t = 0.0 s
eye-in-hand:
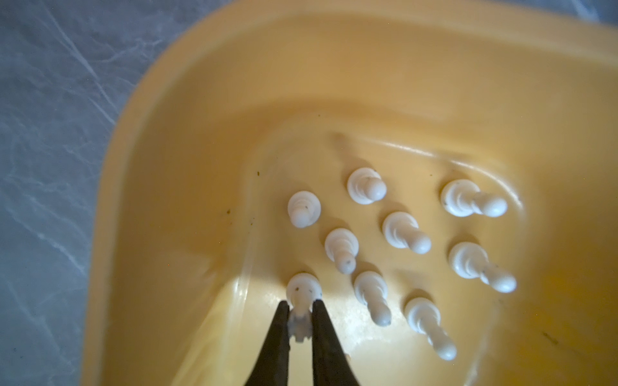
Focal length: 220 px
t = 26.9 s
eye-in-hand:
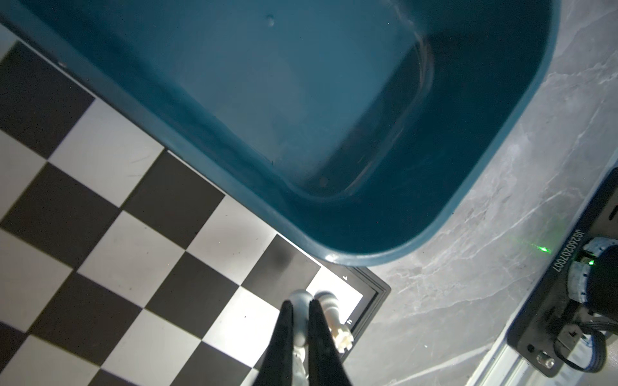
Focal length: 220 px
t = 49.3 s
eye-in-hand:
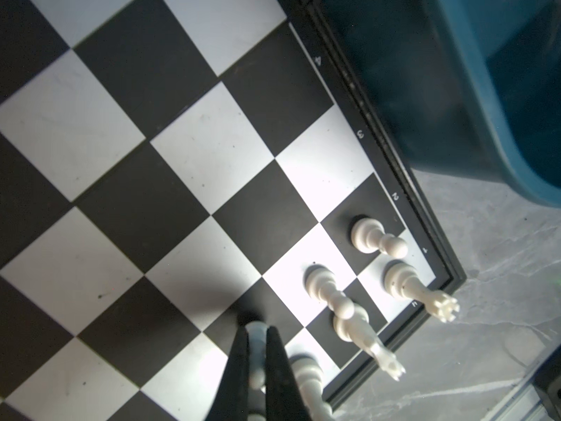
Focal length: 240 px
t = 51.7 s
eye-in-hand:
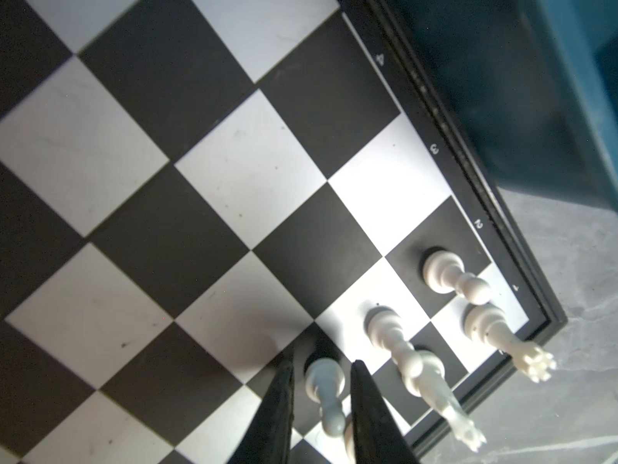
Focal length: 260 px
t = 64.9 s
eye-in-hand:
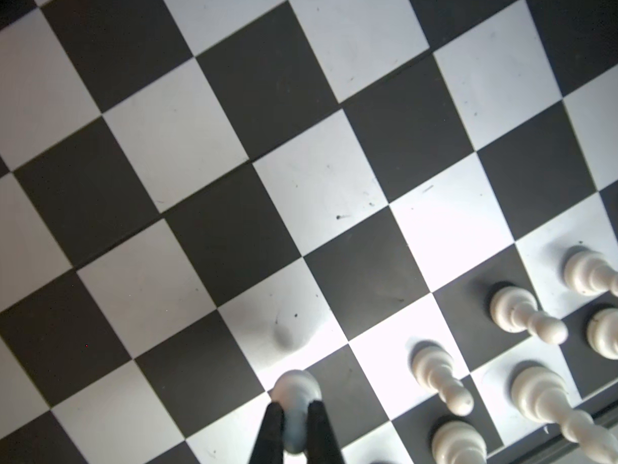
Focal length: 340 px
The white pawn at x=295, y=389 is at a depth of 0.099 m.
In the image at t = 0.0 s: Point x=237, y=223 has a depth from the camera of 0.106 m.
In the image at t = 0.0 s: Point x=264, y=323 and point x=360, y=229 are 0.069 m apart.
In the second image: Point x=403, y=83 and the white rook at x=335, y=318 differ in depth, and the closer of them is the white rook at x=335, y=318.
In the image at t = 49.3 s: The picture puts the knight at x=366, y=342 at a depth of 0.104 m.
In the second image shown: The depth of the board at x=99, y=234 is 0.108 m.
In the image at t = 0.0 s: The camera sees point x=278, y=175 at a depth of 0.105 m.
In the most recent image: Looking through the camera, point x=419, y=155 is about 0.122 m away.
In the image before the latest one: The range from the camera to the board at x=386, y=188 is 0.095 m.
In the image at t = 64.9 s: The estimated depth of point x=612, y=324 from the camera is 0.132 m.
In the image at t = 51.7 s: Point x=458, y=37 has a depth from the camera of 0.070 m.
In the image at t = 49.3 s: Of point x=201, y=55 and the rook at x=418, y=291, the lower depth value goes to point x=201, y=55.
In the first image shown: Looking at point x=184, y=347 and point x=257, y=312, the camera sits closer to point x=184, y=347.
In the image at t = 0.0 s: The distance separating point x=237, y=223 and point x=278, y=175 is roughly 0.030 m.
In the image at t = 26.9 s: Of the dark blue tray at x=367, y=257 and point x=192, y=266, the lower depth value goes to the dark blue tray at x=367, y=257.
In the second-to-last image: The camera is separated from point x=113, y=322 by 0.093 m.
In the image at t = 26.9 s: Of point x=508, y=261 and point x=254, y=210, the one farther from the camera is point x=508, y=261.
